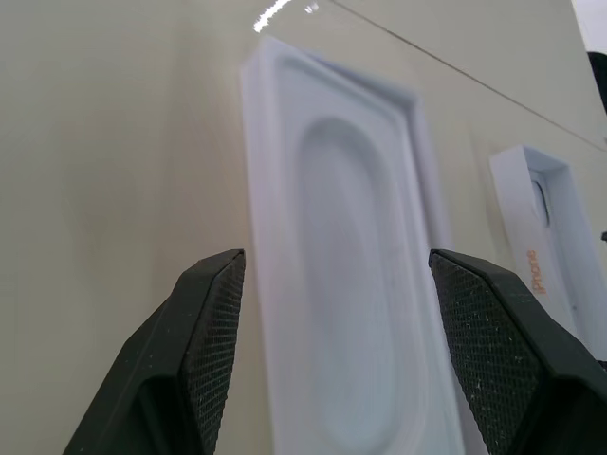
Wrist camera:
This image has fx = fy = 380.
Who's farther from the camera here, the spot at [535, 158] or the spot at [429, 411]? The spot at [535, 158]
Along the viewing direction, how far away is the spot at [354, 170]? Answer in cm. About 18.9 centimetres
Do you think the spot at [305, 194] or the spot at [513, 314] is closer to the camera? The spot at [513, 314]
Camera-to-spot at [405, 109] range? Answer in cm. About 23.4 centimetres
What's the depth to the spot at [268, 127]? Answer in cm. About 15.3 centimetres
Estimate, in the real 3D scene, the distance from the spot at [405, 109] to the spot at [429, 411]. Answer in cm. About 17.2 centimetres
